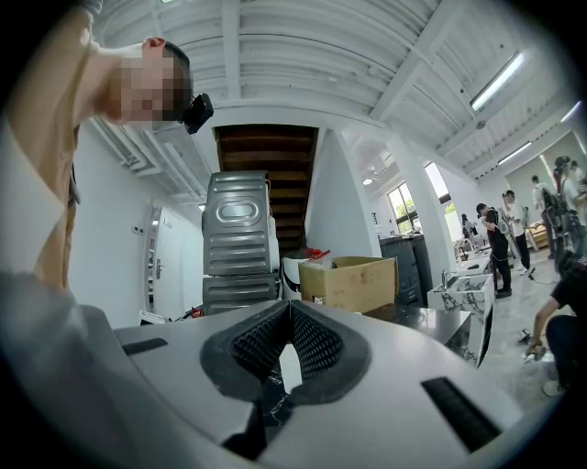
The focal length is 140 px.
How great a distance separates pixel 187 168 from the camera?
5.357 ft

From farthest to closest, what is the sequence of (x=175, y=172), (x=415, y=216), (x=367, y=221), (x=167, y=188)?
(x=415, y=216) > (x=167, y=188) > (x=175, y=172) > (x=367, y=221)

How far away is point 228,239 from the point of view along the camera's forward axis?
36.62 inches

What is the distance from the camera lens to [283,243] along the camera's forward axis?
2.999 meters

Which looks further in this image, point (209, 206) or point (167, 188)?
point (167, 188)

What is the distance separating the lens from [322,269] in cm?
72.3

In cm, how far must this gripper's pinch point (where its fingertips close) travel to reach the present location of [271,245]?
90.3

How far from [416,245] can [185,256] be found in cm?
415.7

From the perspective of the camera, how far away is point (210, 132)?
1248mm

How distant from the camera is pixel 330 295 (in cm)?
68.4

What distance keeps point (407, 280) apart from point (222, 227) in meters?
1.805

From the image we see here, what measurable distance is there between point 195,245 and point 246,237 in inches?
126.24

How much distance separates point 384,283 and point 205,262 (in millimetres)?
1188

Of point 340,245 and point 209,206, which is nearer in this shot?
point 209,206

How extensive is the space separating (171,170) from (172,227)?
1.194 meters

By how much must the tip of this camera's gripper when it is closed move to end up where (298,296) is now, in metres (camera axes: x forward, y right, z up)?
(1.428, 0.085, -0.680)

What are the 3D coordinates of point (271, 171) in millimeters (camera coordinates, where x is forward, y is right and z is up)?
(1898, -300, 895)

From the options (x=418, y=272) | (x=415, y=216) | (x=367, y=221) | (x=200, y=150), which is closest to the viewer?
(x=367, y=221)

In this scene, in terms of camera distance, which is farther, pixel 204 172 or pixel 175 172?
pixel 204 172

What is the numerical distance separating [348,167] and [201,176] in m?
2.420

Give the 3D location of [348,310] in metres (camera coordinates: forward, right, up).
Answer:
(0.688, 0.314, -0.428)

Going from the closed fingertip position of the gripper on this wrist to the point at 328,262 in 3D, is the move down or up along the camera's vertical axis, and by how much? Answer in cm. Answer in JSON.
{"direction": "down", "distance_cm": 15.7}

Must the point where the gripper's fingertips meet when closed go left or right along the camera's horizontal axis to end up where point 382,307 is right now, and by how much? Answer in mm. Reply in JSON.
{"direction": "right", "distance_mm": 574}

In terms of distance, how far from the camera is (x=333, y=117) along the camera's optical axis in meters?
1.262

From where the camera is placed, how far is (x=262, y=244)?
3.157ft

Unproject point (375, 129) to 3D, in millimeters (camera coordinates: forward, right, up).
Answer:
(1379, 1077, 1340)

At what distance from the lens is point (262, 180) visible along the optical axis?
3.595ft
